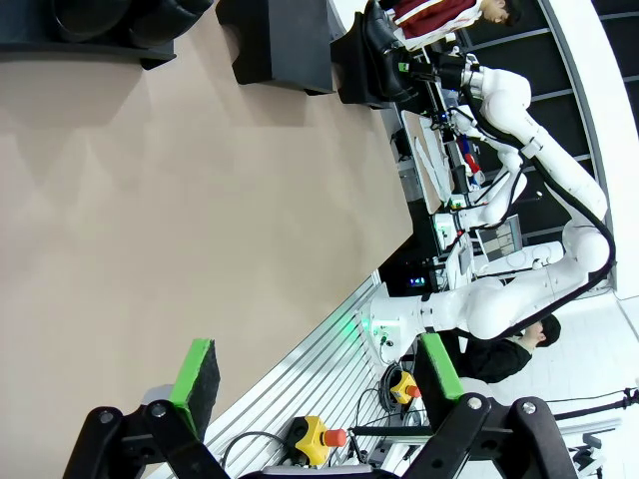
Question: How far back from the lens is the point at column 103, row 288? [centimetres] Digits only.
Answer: 28.9

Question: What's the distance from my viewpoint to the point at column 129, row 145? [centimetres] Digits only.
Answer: 33.5

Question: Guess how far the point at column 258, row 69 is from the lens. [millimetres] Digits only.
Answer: 494

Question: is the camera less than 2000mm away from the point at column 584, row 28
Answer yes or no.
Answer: No.

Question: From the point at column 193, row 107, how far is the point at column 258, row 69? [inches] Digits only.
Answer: 5.2

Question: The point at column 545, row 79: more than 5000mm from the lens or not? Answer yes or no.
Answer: No.

